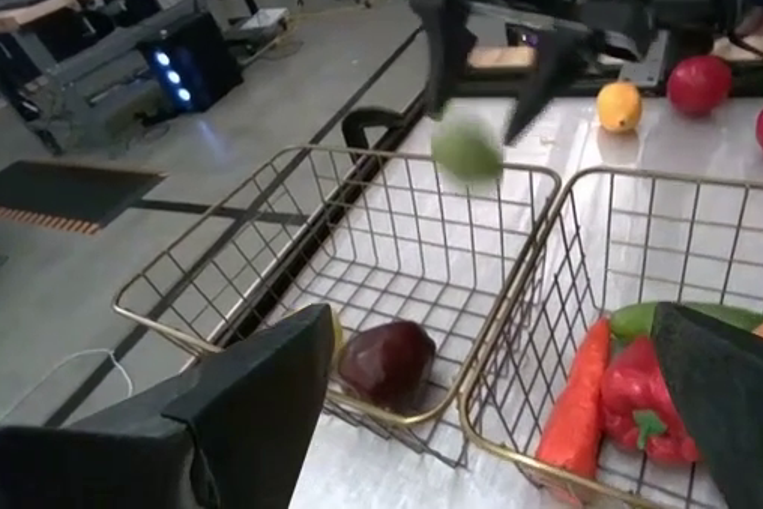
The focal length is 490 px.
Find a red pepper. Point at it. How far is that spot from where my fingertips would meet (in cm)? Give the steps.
Where the fingertips would meet: pixel (492, 328), depth ~ 11.0 cm
Red pepper: pixel (642, 419), depth ~ 29.9 cm
Ahead = object depth - fingertip depth = 29.9 - 11.0 = 18.9 cm
Right of the fingertips ~ 11.0 cm
Down from the fingertips ~ 9.0 cm
Total distance = sqrt(ahead**2 + right**2 + down**2) = sqrt(18.9**2 + 11.0**2 + 9.0**2) = 23.6 cm
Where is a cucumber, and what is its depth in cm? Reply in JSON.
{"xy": [631, 320], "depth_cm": 36.6}
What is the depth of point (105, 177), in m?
2.879
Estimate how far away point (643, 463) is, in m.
0.318
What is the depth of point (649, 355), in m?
0.315
